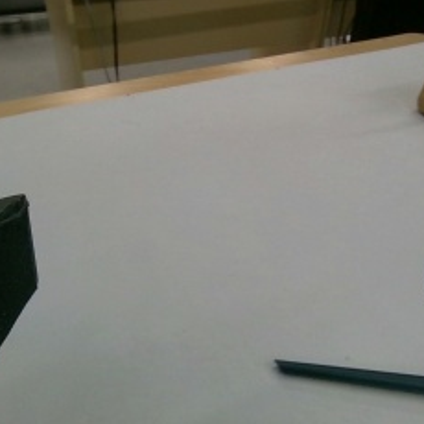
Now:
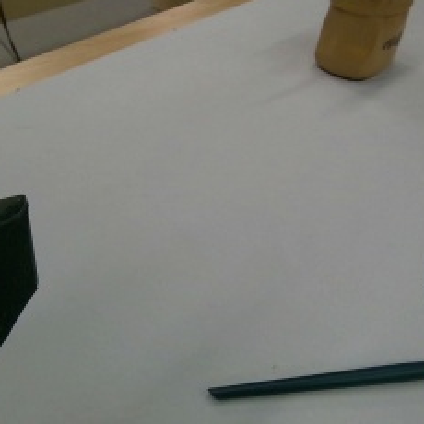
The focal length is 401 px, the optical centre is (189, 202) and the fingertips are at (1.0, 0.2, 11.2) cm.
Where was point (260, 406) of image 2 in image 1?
[330, 391]
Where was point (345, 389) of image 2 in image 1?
out of view
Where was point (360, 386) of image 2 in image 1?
out of view
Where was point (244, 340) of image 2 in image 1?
[317, 326]
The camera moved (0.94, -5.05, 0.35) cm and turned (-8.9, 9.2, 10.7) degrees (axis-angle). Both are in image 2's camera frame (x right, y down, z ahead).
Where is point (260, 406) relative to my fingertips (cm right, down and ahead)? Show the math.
Same point in image 1: (330, 391)
Lens distortion: small
Corrected for the turn = (330, 391) rotated by (8.9, -9.2, -10.7) degrees = (279, 293)
Shift in y = 293 - 406 = -113 px
Pixels from centre = 293 - 202 = 91 px
Depth = (focal length * move down - pixels from centre * move ahead) / shift = (401 * (-5.05) - 91 * 0.35) / (-113) = (-2025.05 - 31.85) / (-113) = -2056.9 / (-113) = 18.2 cm
Right of the camera = (x - centre x) * depth / focal length = (260 - 189) * 18.2 / 401 = 3.2 cm
Down from the camera = (y - centre y) * depth / focal length = (406 - 202) * 18.2 / 401 = 9.3 cm
From the fingertips = (right, down, depth) - fingertips = (3.2, 9.3, 18.2) - (1.0, 0.2, 11.2) = (2.2, 9.1, 7.0) cm
Would the fingertips close on that exact spot? no
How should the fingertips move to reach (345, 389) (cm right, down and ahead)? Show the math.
Same point in image 1: out of view, so can't triangulate
Estimated depth ≈ 18.4 cm
Right of the camera = (x - centre x) * depth / focal length = (345 - 189) * 18.4 / 401 = 7.2 cm
Down from the camera = (y - centre y) * depth / focal length = (389 - 202) * 18.4 / 401 = 8.6 cm
From the fingertips = (right, down, depth) - fingertips = (7.2, 8.6, 18.4) - (1.0, 0.2, 11.2) = (6.2, 8.4, 7.2) cm
Would the fingertips close on that exact spot? no
